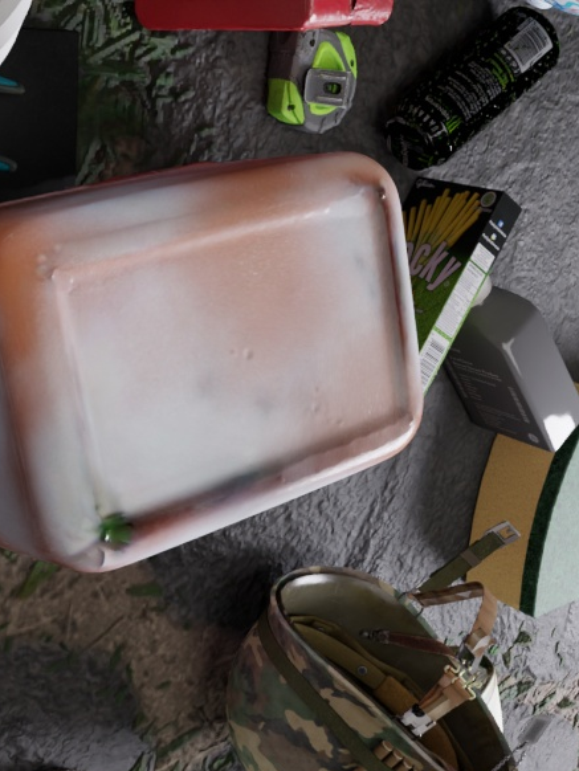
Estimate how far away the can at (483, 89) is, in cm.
83.6
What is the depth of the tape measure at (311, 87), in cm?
76.8
